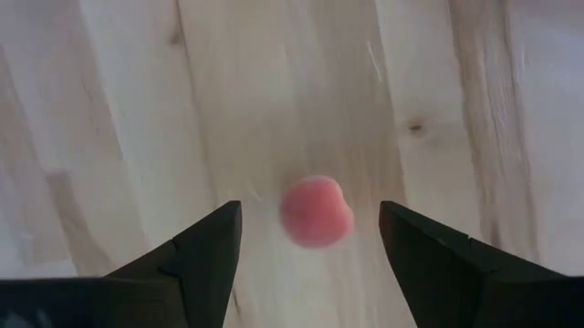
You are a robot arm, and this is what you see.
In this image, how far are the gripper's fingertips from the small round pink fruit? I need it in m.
I'd put it at 0.024 m.
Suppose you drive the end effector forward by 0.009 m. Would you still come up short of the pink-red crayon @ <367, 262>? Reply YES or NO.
I can't answer that: there isn't a pink-red crayon in the photo.
